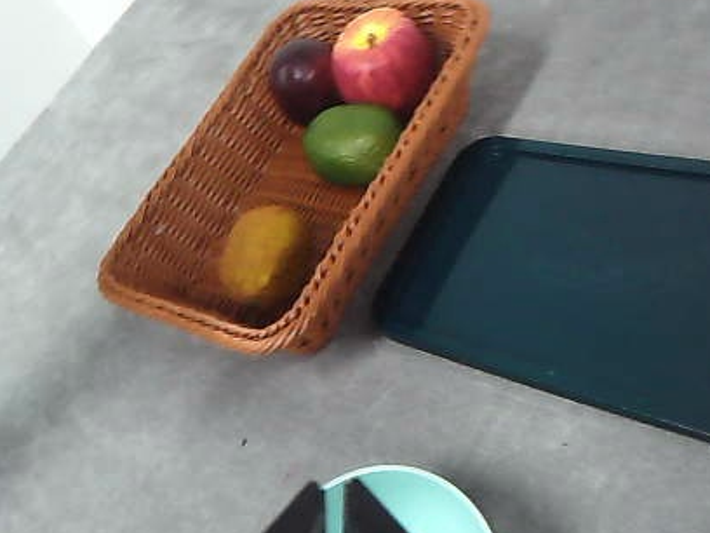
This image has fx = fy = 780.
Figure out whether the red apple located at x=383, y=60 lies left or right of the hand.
Hmm, right.
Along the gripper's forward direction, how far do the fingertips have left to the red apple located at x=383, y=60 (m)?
0.446 m.
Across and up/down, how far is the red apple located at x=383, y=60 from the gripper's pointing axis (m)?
Move 0.035 m right and 0.043 m up.
